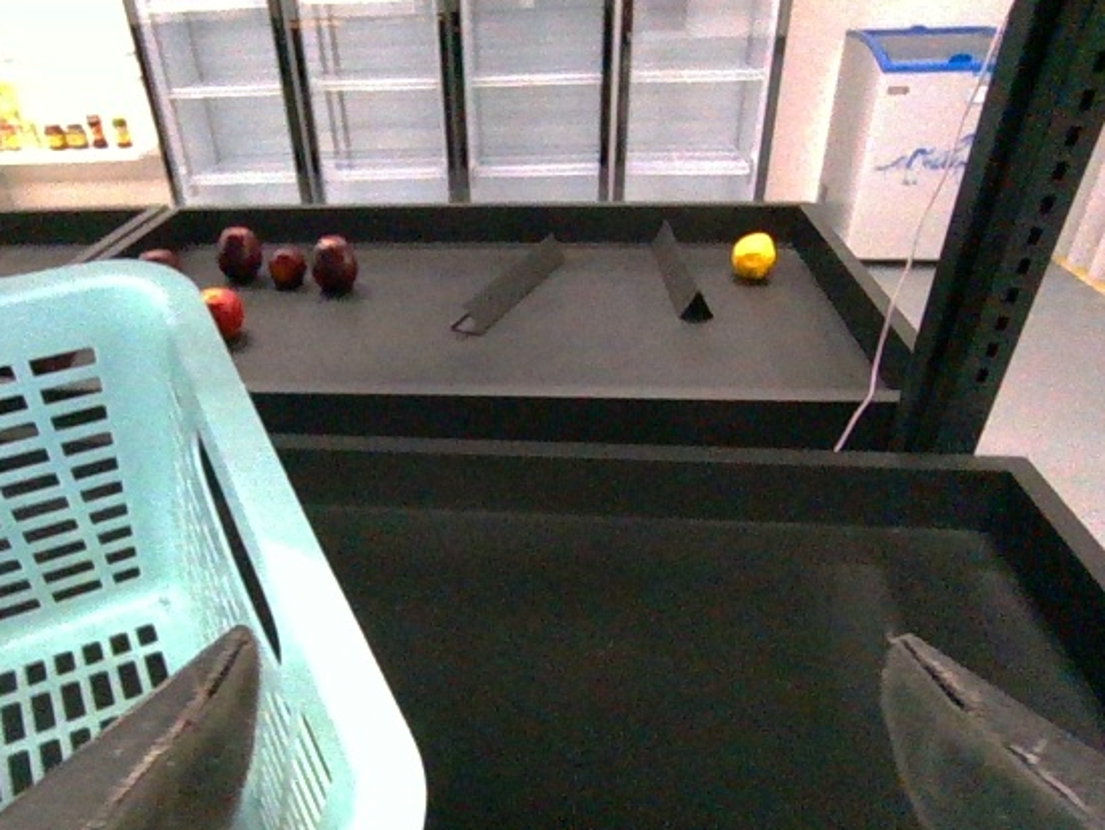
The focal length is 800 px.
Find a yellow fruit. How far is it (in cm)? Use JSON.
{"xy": [752, 254], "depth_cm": 131.7}
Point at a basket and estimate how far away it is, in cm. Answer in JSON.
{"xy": [63, 551], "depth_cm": 40.5}
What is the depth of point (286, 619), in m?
0.24
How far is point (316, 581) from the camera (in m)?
0.24
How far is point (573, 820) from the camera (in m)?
0.53
